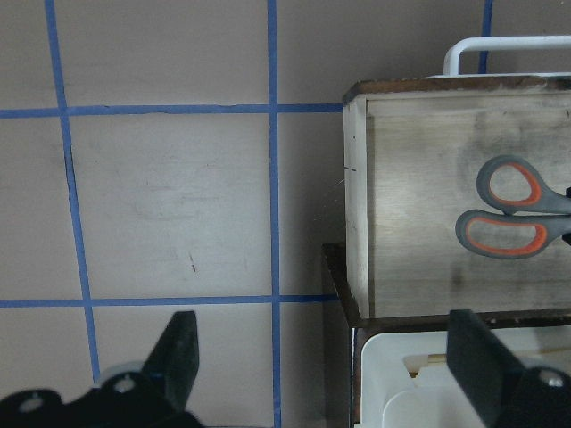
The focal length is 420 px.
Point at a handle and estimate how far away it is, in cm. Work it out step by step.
Pixel: (542, 200)
Opposite edges: (523, 159), (523, 210)
Span in pixels = 210 - 159 = 51 px
Physical span ≈ 4.6 cm
Distance = focal length × physical span / span in pixels = 420 × 4.6 / 51 = 37.9 cm
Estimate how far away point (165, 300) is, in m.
0.515
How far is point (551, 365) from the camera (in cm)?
28.8
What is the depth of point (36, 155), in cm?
47.3
